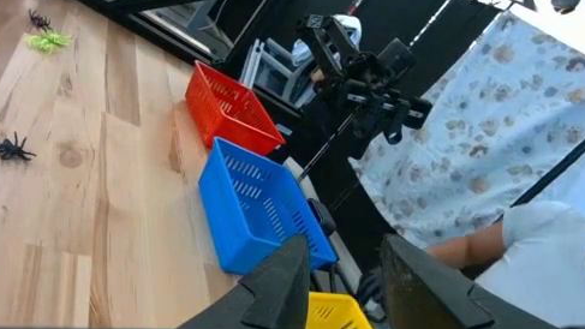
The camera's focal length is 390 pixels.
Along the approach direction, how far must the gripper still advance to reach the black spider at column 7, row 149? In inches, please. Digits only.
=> 7.6
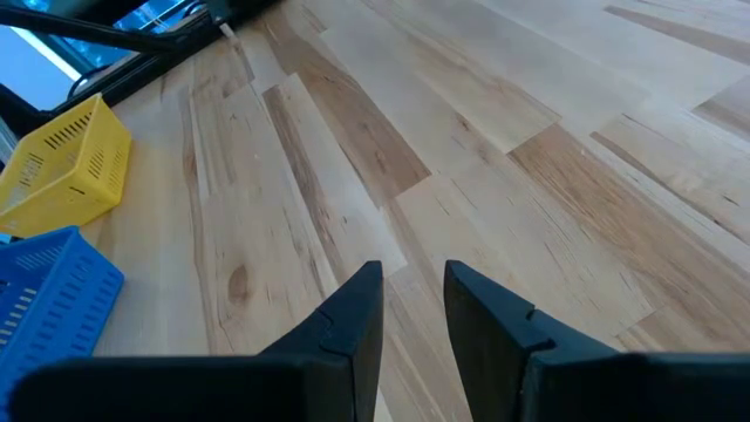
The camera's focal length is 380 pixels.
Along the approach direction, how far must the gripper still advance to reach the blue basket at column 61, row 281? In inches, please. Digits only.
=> 5.2
